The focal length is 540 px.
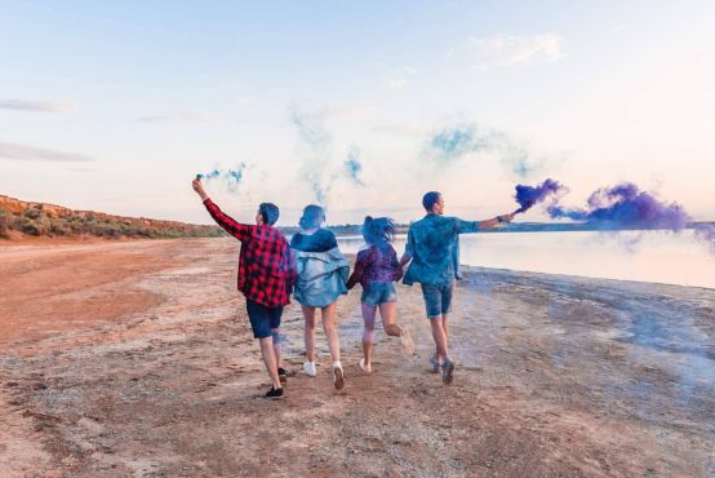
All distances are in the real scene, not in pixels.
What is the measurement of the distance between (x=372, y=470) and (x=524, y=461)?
121 centimetres

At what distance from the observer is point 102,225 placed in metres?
52.4

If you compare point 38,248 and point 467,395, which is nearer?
point 467,395

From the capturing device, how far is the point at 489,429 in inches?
191

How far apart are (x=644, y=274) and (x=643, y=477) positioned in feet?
74.0

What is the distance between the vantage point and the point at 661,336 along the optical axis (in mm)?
9295

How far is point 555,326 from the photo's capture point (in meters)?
10.1

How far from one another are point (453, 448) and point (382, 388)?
172cm

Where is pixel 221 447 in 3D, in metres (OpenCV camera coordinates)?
(-1.12, 1.72, 4.43)

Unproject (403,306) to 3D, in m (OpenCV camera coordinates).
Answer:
(1.05, 1.56, 12.38)

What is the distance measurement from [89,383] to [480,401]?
4.44m

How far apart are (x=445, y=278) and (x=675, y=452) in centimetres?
284

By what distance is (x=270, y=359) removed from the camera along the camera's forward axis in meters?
5.63

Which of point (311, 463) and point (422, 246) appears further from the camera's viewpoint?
point (422, 246)

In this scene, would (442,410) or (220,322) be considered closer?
(442,410)

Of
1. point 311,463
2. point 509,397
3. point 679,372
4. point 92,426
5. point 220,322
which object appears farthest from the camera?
point 220,322

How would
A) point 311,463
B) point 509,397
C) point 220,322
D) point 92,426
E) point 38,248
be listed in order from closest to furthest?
1. point 311,463
2. point 92,426
3. point 509,397
4. point 220,322
5. point 38,248

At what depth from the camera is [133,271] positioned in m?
19.7

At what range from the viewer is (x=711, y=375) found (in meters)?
6.84

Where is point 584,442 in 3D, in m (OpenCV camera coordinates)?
(1.95, 1.75, 4.59)

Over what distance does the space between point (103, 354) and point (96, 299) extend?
6010mm

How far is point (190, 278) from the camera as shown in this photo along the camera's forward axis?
58.2 ft

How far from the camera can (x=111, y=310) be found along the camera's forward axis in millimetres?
11399
